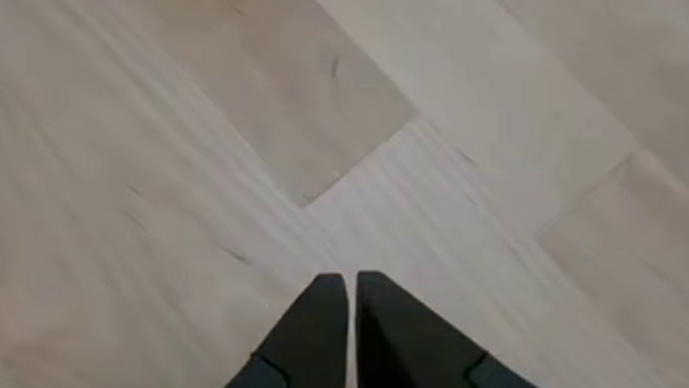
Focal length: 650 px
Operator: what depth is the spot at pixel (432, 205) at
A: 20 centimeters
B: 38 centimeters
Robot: A: 20 centimeters
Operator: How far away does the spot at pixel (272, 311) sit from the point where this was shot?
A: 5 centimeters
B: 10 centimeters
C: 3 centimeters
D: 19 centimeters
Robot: D: 19 centimeters
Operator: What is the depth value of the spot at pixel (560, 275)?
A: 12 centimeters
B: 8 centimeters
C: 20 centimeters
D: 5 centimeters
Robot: C: 20 centimeters
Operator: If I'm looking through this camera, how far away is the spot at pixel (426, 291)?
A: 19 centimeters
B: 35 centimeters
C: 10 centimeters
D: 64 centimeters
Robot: A: 19 centimeters
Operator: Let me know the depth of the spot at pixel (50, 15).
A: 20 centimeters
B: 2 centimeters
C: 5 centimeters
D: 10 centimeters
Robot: A: 20 centimeters
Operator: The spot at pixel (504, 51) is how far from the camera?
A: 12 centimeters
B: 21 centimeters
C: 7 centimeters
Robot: B: 21 centimeters
